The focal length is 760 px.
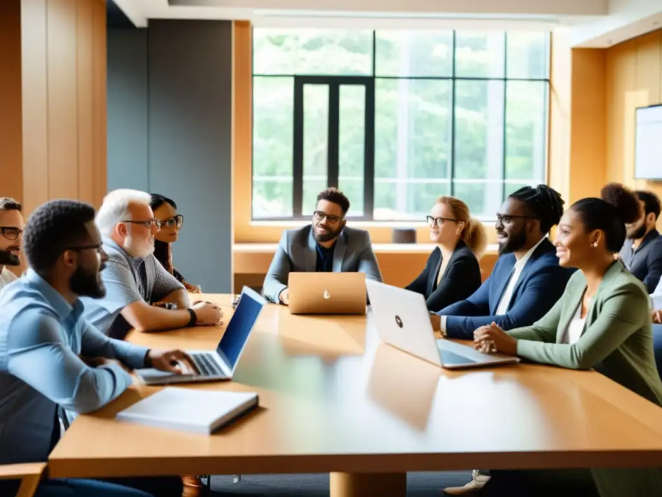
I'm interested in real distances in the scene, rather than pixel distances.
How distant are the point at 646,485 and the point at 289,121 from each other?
718 cm

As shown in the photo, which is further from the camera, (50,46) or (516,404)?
(50,46)

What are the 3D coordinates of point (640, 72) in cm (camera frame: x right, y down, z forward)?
(313, -177, 768)

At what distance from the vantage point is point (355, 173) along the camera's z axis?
29.1 ft

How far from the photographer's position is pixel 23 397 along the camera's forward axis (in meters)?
2.03

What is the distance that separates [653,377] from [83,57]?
4871 mm

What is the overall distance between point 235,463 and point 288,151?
24.3ft

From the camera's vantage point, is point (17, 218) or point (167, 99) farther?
point (167, 99)

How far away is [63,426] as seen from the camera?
2471 mm

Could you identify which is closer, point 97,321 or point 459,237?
point 97,321

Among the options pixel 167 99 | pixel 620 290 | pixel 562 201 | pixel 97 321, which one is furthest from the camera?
pixel 167 99

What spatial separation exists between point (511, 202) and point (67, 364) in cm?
209

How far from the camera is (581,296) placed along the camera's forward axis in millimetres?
2586

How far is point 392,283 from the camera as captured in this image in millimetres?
7867

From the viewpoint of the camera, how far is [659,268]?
4879mm

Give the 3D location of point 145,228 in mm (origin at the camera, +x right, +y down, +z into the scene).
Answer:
(-749, -79, 3061)

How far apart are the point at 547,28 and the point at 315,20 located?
2.53 m

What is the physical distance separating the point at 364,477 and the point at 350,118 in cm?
692

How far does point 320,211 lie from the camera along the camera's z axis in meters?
4.36

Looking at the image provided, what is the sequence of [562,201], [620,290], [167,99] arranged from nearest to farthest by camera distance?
1. [620,290]
2. [562,201]
3. [167,99]

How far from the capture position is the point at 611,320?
2318mm

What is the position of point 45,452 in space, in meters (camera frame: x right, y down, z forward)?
(-0.76, 0.54, 2.02)

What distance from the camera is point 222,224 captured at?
25.0ft
